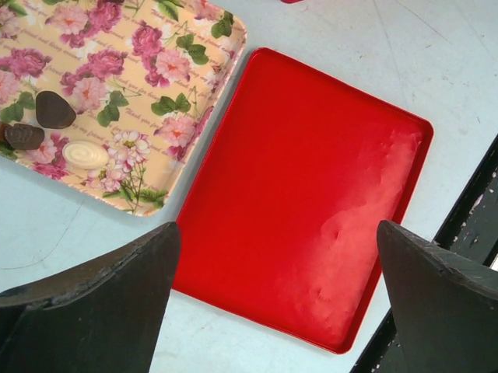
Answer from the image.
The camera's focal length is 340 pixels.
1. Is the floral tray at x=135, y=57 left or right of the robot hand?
left
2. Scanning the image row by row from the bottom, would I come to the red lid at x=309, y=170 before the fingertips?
No
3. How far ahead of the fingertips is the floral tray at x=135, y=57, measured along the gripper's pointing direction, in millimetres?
223
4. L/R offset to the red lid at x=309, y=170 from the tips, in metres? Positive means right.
0.029
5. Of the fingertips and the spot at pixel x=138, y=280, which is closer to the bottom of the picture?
The spot at pixel x=138, y=280
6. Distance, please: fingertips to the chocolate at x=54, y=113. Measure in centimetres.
26.4
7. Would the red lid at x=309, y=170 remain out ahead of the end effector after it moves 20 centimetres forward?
No
